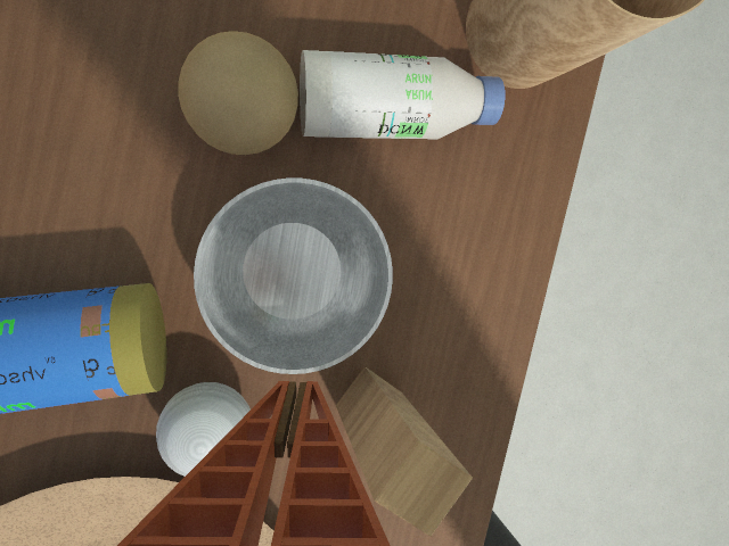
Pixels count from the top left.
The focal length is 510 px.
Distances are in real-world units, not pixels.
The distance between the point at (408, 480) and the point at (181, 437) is 13.2 centimeters.
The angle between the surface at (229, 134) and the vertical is 36 deg.
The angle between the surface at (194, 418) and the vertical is 54 deg.
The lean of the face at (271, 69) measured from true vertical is 54 deg.
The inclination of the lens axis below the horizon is 78 deg.
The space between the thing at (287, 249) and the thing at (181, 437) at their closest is 2.4 centimeters.
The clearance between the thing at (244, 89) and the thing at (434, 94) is 0.4 centimeters.
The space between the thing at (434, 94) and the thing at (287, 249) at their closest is 2.9 centimeters.
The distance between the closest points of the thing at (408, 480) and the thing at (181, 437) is 5.5 centimeters.
